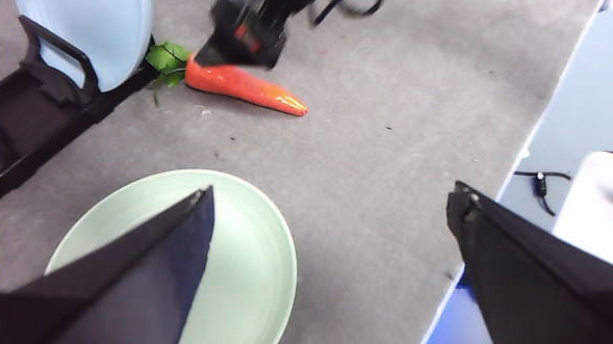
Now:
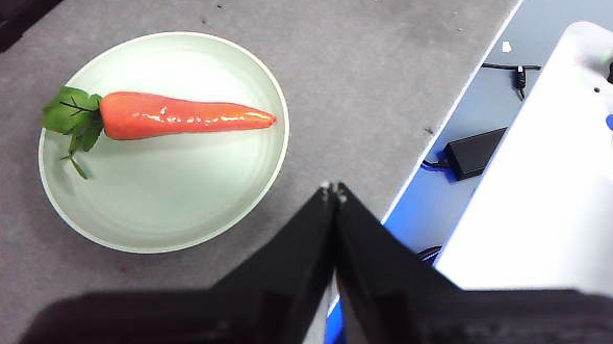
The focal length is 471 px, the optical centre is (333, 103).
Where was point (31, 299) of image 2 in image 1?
out of view
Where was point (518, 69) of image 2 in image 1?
[538, 175]
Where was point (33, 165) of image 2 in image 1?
hidden
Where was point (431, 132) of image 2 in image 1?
[450, 277]
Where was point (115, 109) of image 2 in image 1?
hidden
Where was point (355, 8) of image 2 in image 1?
[367, 139]
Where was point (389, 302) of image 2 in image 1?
on the gripper
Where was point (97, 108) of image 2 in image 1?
hidden
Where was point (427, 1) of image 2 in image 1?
[439, 131]
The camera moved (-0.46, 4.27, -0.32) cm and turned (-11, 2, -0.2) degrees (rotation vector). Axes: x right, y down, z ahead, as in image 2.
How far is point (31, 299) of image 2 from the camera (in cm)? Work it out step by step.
In image 1: out of view, so can't triangulate
Depth by eye ≈ 35.1 cm
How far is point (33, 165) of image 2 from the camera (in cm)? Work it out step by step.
In image 1: hidden, so can't triangulate
Depth by eye ≈ 39.9 cm
